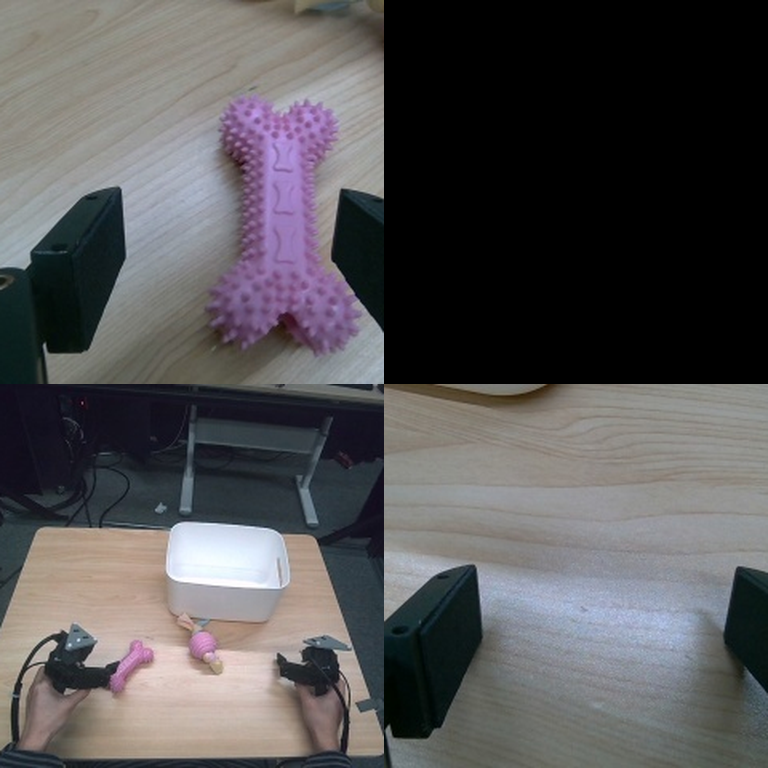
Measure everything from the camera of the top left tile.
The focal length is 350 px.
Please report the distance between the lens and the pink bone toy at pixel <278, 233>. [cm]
13.8
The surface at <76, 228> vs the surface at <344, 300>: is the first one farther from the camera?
No
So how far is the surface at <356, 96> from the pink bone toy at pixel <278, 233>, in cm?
12.1
